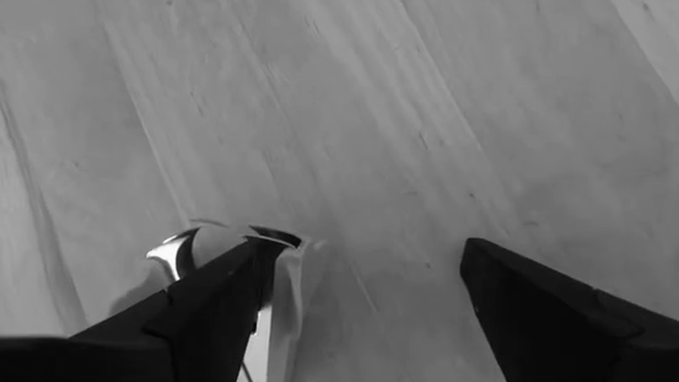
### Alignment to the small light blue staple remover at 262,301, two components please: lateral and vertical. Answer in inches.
To aim the arm at the small light blue staple remover at 262,301, jog it 1 in left and 0 in down.

